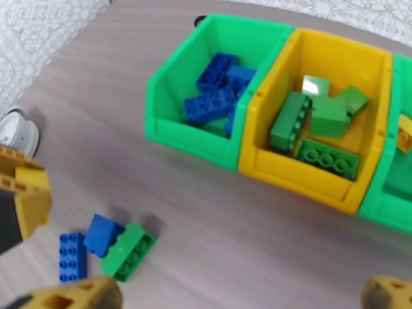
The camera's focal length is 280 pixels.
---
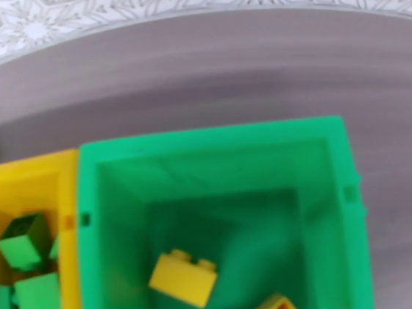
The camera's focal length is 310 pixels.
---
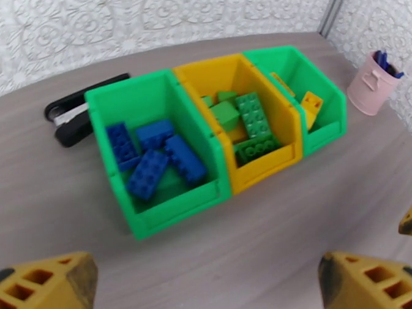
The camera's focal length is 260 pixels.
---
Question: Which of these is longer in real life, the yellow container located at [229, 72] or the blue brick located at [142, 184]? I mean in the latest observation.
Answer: The yellow container.

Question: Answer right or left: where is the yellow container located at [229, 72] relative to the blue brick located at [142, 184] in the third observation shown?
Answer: Right.

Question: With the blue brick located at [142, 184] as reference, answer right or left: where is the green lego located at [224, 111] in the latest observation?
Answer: Right.

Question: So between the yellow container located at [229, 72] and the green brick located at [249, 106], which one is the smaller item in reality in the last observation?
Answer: The green brick.

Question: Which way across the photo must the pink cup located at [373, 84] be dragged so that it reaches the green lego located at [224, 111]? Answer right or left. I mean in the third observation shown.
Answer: Left.

